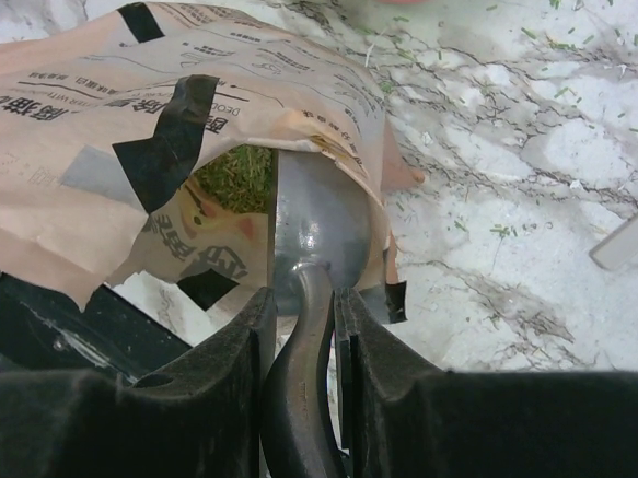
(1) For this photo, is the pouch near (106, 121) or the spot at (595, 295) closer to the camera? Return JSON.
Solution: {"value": "pouch near (106, 121)"}
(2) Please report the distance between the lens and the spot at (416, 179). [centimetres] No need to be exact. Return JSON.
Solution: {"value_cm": 35}
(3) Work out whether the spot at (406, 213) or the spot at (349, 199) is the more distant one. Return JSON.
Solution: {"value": "spot at (406, 213)"}
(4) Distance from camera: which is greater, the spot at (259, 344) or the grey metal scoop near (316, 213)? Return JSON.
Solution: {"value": "grey metal scoop near (316, 213)"}
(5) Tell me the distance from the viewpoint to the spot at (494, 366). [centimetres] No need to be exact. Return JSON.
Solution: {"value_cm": 37}
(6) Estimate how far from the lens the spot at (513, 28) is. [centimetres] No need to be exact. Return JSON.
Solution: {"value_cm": 33}
